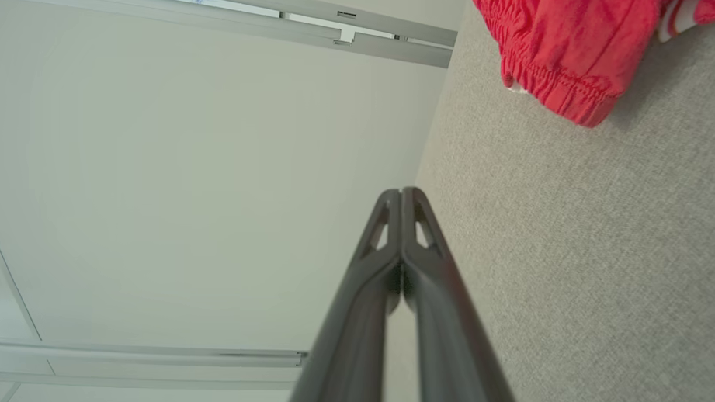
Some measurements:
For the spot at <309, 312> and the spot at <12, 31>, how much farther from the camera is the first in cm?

48.6 cm

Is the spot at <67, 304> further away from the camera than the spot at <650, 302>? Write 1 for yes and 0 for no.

1

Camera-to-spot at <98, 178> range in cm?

85.8 cm

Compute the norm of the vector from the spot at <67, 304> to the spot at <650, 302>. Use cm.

132.8 cm

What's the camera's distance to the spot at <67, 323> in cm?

114.5 cm

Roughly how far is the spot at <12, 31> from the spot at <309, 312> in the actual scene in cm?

91.6 cm

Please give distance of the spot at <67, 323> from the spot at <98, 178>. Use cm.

54.8 cm

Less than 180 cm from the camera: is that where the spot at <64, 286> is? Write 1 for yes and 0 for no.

1

